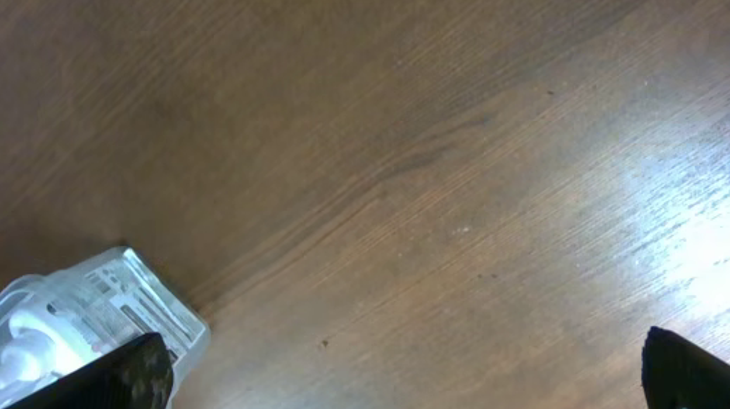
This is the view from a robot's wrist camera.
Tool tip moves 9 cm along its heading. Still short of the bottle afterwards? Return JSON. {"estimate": true}
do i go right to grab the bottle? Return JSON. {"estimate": false}
